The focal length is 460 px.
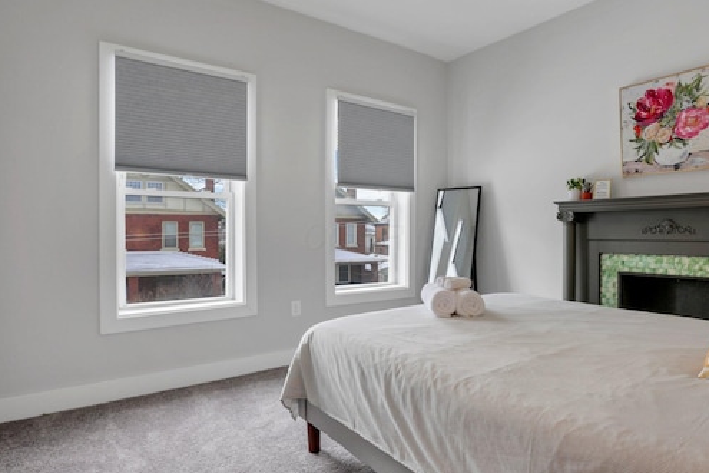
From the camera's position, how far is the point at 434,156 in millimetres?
4528

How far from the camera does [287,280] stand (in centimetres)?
365

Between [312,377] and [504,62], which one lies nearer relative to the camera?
[312,377]

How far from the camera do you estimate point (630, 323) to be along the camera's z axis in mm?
1997

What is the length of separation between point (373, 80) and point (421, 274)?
1869 millimetres

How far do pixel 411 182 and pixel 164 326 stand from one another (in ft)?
8.00

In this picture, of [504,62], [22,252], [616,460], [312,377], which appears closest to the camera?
[616,460]

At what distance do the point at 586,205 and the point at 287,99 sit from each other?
2412mm

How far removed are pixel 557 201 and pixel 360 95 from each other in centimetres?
190

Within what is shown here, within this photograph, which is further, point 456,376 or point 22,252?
point 22,252

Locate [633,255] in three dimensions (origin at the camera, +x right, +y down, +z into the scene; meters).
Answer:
(1.99, 0.14, 3.10)

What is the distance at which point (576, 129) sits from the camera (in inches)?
138

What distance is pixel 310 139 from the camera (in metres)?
3.74

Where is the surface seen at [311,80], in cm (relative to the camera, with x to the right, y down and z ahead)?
(-34, -126, 376)

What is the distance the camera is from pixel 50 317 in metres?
2.84

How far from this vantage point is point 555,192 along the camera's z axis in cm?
367

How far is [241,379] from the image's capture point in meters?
3.34

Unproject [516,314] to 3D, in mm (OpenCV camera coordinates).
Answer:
(821, 394, 2253)

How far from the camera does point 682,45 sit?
2.89m

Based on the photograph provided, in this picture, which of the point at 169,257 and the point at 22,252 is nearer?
the point at 22,252

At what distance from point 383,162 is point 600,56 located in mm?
1947

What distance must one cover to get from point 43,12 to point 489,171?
3428mm

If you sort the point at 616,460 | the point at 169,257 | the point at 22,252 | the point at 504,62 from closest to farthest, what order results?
the point at 616,460 < the point at 22,252 < the point at 169,257 < the point at 504,62
